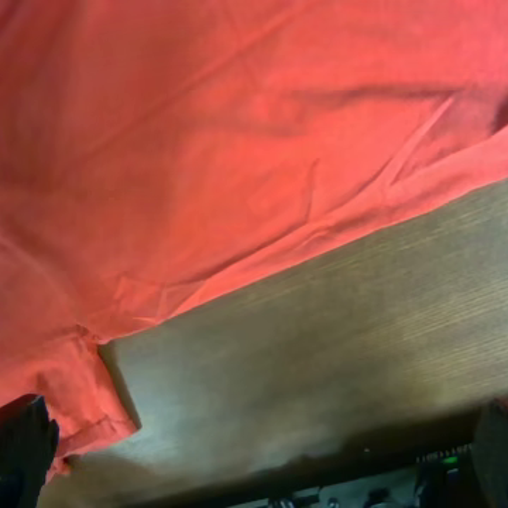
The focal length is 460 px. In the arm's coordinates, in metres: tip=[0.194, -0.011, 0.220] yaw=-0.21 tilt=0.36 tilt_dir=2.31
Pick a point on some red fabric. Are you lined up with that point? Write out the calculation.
Red fabric: at (116, 154)
Spot straight below the gripper: (365, 232)
Gap right in the picture ≈ -0.189 m
Gap up in the picture ≈ 0.050 m
Picture right, in the arm's axes = (cos(yaw), sin(yaw)) = (cos(-0.21), sin(-0.21)) = (0.978, -0.208)
Picture up, in the arm's axes = (-sin(yaw), cos(yaw)) = (0.208, 0.978)
Move = gap right · picture right + gap up · picture up = -0.189 · (0.978, -0.208) + 0.050 · (0.208, 0.978) = (-0.174, 0.088) m
Goal = tip + move = (0.194, -0.011) + (-0.174, 0.088) = (0.020, 0.077) m
Length of the move = √((-0.174)² + 0.088²) = 0.195 m
Lined up (within 0.02 m)? 0.195 ≥ 0.02, so no
